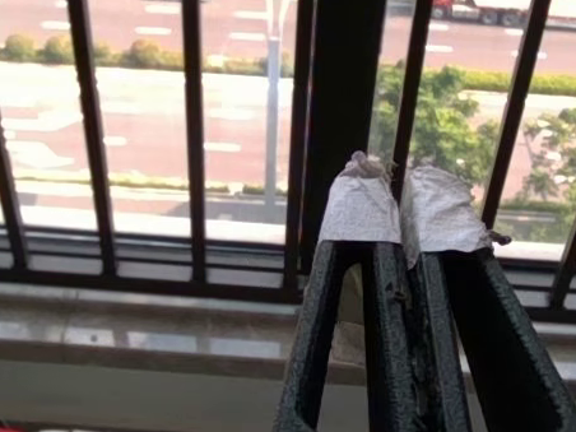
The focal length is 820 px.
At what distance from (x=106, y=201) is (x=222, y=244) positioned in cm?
19.0

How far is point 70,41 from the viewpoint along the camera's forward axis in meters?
1.006

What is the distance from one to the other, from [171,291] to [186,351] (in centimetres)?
9.4

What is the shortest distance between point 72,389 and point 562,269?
0.732 metres

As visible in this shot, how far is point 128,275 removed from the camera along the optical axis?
119.8 centimetres

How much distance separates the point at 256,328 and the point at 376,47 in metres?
0.445

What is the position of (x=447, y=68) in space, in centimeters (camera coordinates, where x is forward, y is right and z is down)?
(99.5, 19.3, -17.8)

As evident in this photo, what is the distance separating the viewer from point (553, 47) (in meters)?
0.957

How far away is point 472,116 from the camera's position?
104.0 cm

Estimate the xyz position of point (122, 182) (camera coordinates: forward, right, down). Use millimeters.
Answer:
(1158, -224, -46)

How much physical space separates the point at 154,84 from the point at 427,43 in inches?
13.30

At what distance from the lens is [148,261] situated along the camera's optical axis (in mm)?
1213

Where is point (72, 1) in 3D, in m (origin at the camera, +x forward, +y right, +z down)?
(0.945, -0.239, -0.239)

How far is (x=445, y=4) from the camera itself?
93.7 cm

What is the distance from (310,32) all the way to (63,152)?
37.6 centimetres

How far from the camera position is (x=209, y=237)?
121.8cm

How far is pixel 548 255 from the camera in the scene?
3.899 ft

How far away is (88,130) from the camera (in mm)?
1051
